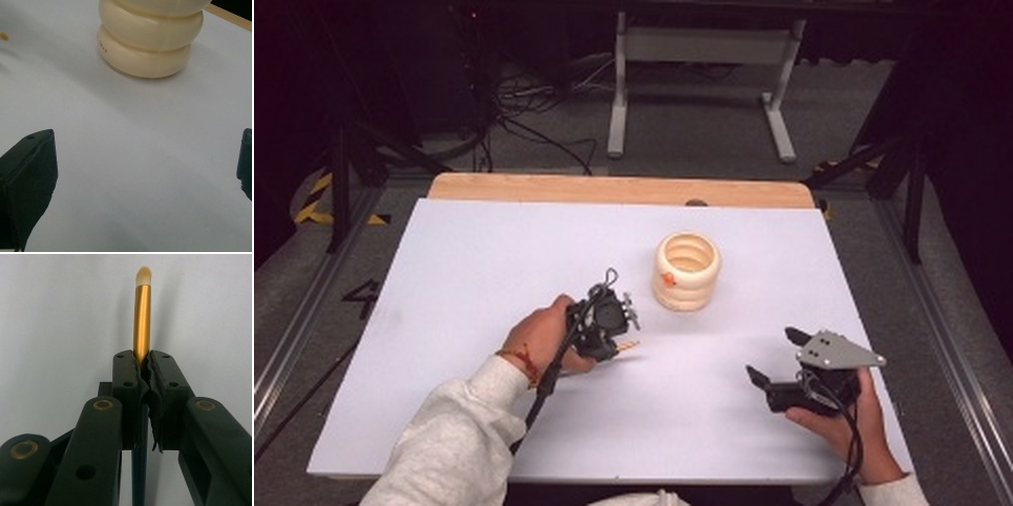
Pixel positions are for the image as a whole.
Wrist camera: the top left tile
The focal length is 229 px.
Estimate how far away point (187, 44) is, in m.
0.226
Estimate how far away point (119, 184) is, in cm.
15.9
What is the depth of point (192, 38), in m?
0.212
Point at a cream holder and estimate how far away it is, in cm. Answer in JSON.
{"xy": [148, 36], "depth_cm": 19.6}
